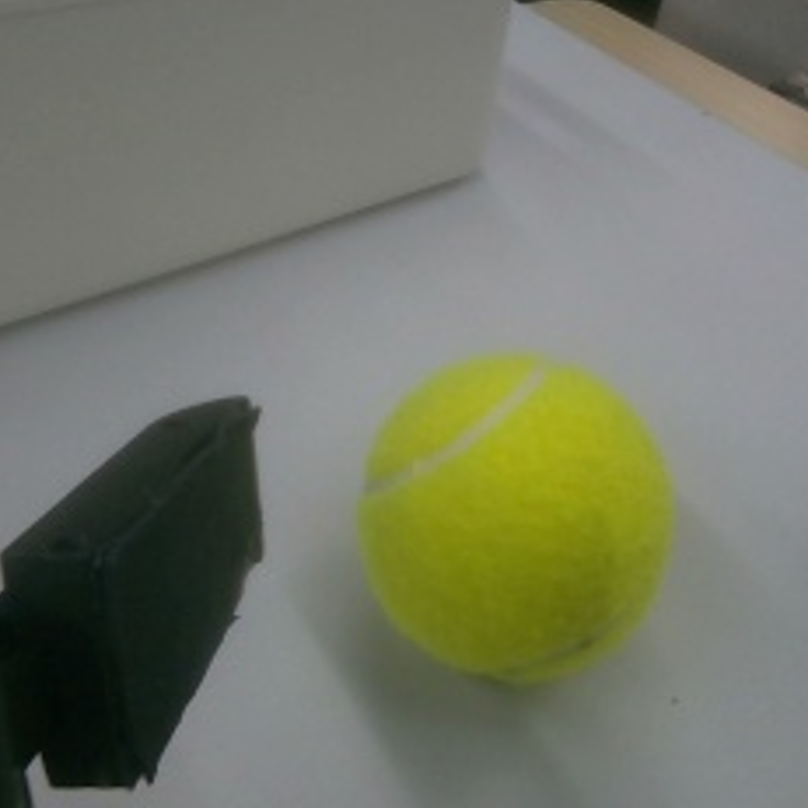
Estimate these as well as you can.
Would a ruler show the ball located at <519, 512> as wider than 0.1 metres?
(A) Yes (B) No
B
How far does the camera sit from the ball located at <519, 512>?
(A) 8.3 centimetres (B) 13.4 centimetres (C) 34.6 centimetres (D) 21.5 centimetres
B
